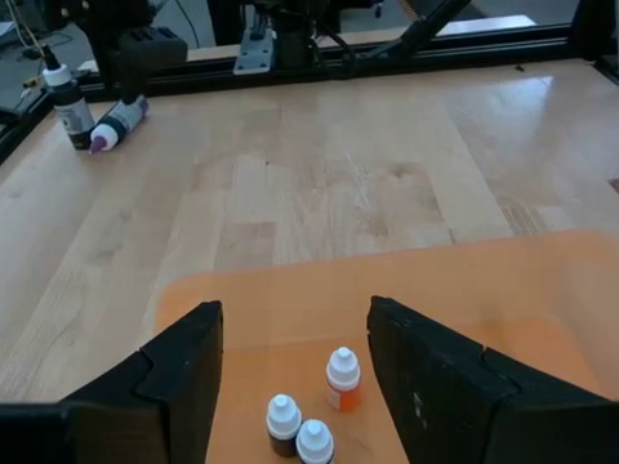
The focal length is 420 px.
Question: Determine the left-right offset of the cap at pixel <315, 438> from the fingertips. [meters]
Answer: 0.018 meters to the right

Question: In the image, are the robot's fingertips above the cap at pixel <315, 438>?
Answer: yes

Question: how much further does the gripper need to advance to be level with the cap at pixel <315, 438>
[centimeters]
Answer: 5.3 centimeters

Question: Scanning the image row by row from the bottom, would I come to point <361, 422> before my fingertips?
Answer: yes

